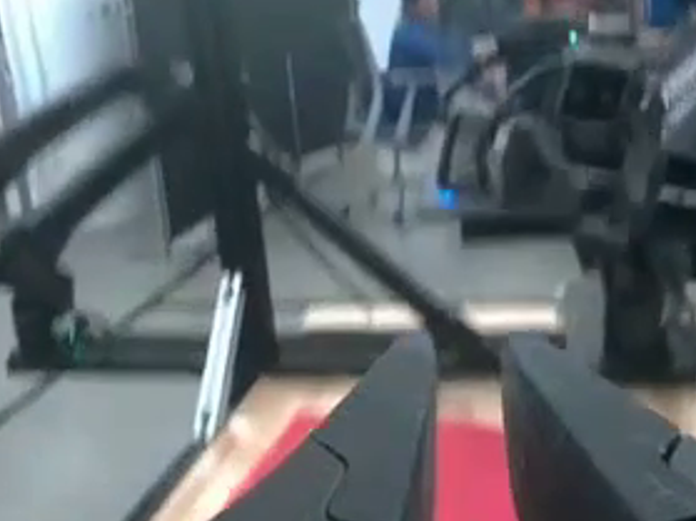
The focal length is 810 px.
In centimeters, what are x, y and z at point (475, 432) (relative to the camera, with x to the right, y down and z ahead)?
(10.5, 14.0, 66.6)

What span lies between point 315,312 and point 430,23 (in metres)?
3.389

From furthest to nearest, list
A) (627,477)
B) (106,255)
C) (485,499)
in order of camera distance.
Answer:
(106,255)
(485,499)
(627,477)

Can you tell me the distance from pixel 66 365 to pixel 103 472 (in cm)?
152.5

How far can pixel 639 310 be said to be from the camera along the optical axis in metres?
0.715

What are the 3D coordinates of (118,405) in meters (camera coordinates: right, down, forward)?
(-0.728, 0.459, 2.648)

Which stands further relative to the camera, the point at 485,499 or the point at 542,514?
the point at 485,499

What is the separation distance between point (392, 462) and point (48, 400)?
2.878 meters

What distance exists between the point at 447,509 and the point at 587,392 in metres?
0.515

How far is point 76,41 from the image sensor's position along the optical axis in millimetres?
4123

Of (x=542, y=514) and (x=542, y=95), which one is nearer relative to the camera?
(x=542, y=514)

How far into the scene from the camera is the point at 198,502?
0.620m

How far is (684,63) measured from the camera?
2.266 feet

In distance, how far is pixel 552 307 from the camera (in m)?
0.874

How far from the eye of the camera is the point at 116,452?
2.368 m

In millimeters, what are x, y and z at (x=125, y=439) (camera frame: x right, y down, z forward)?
(-645, 522, 2427)

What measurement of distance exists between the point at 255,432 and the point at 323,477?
66.4 centimetres

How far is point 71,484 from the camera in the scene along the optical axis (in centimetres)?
221.6

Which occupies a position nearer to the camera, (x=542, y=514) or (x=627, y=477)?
(x=627, y=477)

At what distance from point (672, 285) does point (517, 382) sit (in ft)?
2.187

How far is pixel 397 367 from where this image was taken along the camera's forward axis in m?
0.093

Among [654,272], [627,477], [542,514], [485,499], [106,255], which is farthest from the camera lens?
[106,255]

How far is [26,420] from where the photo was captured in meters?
2.617
